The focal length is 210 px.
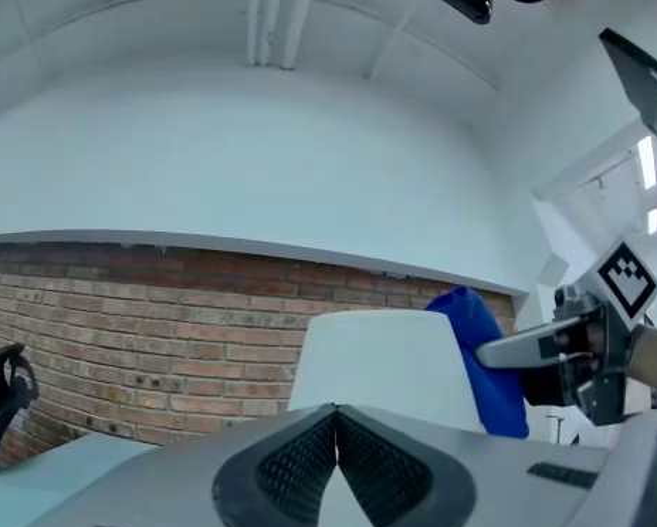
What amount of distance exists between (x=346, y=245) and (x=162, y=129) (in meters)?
0.97

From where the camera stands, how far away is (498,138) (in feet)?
4.85

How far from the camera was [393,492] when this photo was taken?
1.97 inches

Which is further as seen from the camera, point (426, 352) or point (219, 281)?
point (219, 281)

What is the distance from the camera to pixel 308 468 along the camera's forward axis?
67 mm

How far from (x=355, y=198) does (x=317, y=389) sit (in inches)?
32.41

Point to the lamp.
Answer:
[378,364]

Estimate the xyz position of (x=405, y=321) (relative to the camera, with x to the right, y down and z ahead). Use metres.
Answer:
(0.056, 0.042, 0.146)

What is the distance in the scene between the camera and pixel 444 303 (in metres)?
0.21

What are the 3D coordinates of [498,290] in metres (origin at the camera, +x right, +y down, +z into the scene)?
(0.983, 0.126, 1.035)

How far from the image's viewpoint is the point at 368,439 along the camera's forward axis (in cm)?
7.0

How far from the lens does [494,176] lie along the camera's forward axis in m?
1.47

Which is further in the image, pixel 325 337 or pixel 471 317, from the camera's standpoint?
pixel 471 317

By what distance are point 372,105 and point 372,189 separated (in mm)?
837

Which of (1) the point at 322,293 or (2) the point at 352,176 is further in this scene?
(2) the point at 352,176

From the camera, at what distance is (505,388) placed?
0.478 feet

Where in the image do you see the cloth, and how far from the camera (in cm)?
(495, 402), 14.0 cm

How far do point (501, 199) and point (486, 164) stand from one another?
16.13 inches

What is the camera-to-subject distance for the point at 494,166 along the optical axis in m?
1.49
